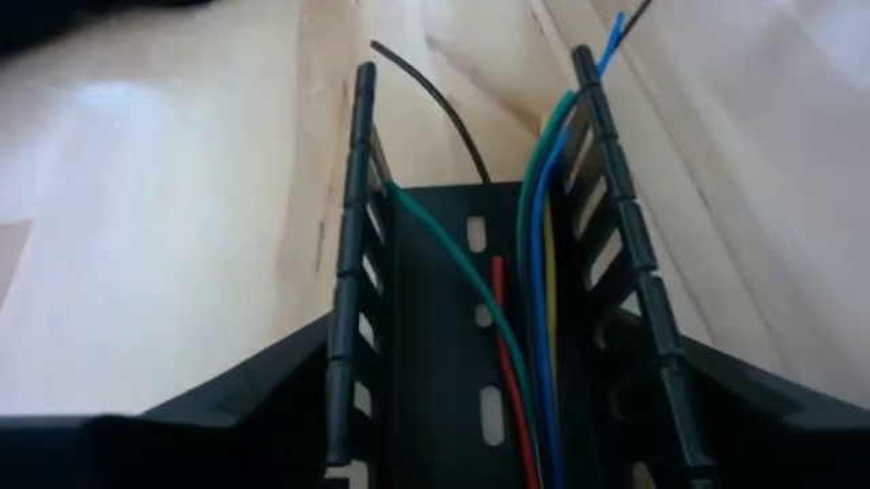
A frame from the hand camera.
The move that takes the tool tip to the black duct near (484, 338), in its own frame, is 0.001 m right, 0.002 m down and 0.003 m back.
